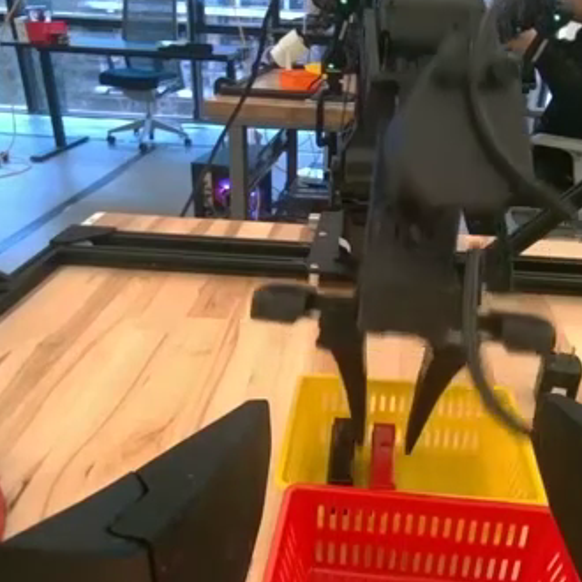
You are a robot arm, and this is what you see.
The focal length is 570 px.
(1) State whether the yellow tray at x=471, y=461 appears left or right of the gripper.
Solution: Right
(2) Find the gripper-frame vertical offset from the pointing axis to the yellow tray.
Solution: Down by 18.5 cm
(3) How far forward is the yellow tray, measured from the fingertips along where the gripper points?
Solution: 26.0 cm
